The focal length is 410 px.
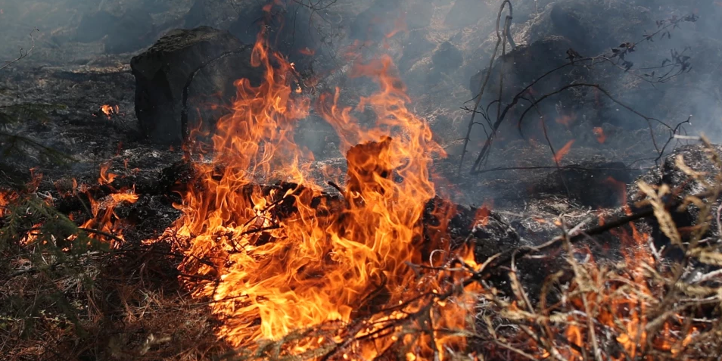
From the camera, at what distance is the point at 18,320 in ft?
9.41

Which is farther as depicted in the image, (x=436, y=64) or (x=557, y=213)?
(x=436, y=64)

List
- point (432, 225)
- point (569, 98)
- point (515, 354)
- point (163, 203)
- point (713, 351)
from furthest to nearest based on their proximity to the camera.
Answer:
point (569, 98), point (163, 203), point (432, 225), point (515, 354), point (713, 351)

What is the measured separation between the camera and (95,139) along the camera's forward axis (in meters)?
7.15

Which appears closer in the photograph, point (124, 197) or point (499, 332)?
point (499, 332)

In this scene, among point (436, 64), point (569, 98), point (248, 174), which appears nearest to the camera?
point (248, 174)

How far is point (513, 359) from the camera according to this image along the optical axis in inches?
77.8

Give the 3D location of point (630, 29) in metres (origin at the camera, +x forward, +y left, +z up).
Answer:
(8.08, -5.36, 3.01)

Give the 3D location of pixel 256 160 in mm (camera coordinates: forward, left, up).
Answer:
(6137, 1588, 298)

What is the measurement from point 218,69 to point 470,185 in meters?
4.90

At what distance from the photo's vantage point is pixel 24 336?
246cm

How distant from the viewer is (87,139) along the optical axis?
7.11 meters

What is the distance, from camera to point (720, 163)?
1057 millimetres

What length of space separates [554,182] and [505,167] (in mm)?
611

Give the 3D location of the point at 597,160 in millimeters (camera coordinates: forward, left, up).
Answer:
(5774, -3354, 290)

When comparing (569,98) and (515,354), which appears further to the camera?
(569,98)

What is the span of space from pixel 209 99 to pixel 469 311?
6646 millimetres

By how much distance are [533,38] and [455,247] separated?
25.6 feet

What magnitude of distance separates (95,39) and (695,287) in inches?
658

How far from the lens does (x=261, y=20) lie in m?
10.7

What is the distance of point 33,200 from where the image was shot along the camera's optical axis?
2477 millimetres

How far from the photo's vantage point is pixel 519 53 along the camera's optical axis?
762 centimetres

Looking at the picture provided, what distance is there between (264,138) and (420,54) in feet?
17.6
